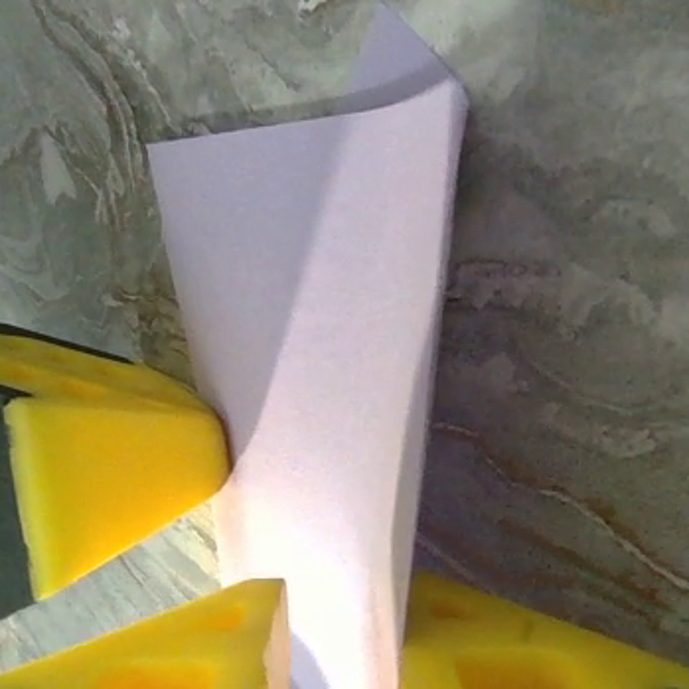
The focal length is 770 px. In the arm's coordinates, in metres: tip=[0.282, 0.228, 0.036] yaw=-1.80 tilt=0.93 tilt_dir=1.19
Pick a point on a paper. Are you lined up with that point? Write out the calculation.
Paper: pixel (308, 229)
Spot straight below the gripper: (461, 543)
Error right in the picture ≈ -0.030 m
Error up in the picture ≈ 0.039 m
Picture right, in the arm's axes = (cos(yaw), sin(yaw)) = (cos(-1.80), sin(-1.80)) = (-0.227, -0.974)
Picture up, in the arm's axes = (-sin(yaw), cos(yaw)) = (0.974, -0.227)
Move = error right · picture right + error up · picture up = -0.030 · (-0.227, -0.974) + 0.039 · (0.974, -0.227) = (0.045, 0.020) m
Goal = tip + move = (0.282, 0.228) + (0.045, 0.020) = (0.327, 0.248) m
Length of the move = √(0.045² + 0.020²) = 0.049 m
Lined up (within 0.02 m)? 0.049 ≥ 0.02, so no
